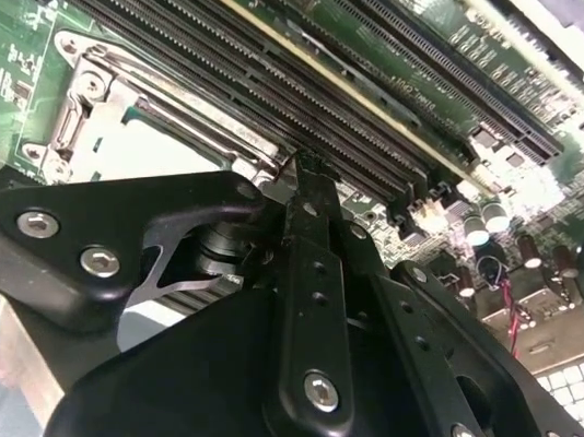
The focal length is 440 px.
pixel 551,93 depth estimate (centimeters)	13
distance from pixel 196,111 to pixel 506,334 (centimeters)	16
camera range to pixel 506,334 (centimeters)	19
